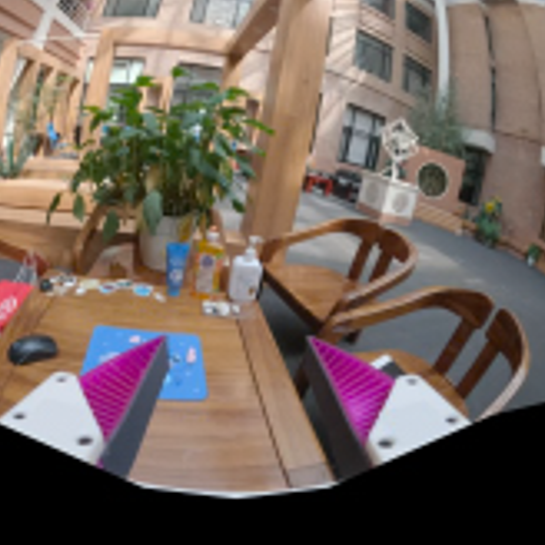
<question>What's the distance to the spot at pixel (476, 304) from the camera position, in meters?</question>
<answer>0.941 meters</answer>
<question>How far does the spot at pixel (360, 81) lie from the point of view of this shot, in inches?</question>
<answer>229.6 inches</answer>
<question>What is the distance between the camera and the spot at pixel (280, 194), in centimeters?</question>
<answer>203.1 centimeters</answer>
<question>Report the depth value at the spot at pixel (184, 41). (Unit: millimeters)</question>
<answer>3729 millimeters</answer>
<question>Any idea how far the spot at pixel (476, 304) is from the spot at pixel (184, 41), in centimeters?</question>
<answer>550.9 centimeters</answer>
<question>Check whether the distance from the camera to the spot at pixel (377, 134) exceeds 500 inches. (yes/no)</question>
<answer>no</answer>
